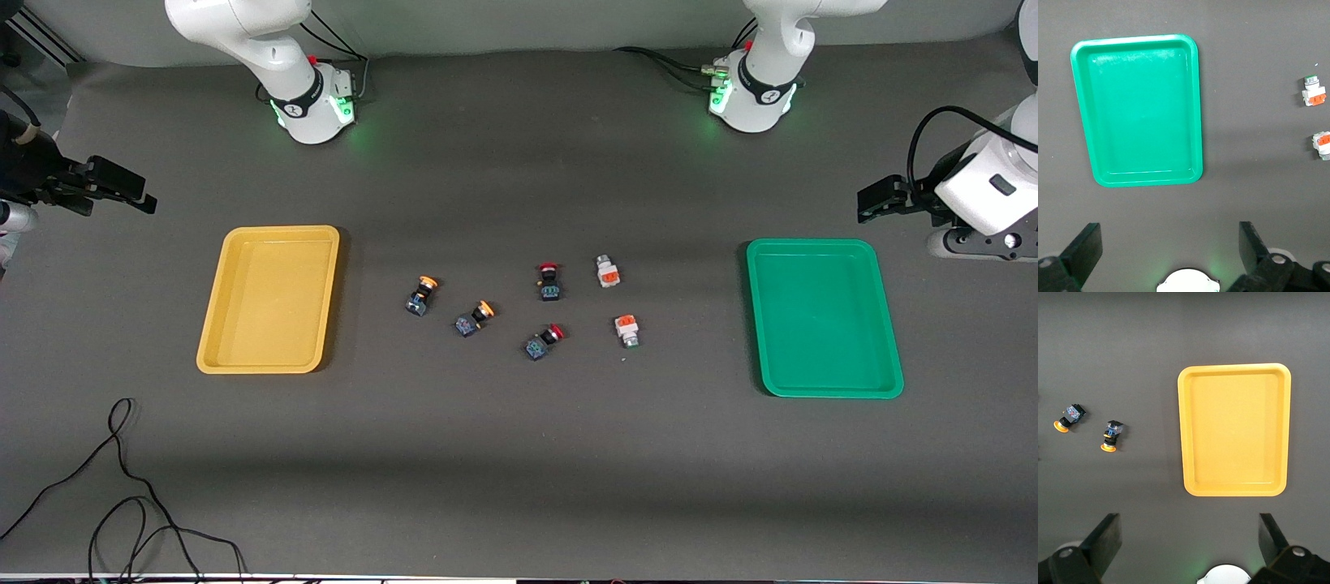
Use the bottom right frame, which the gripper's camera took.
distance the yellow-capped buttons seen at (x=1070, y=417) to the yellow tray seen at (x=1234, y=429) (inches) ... 17
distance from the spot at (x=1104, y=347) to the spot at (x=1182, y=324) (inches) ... 8
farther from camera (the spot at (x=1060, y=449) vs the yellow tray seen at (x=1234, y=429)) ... spot at (x=1060, y=449)
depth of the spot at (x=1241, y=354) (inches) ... 22
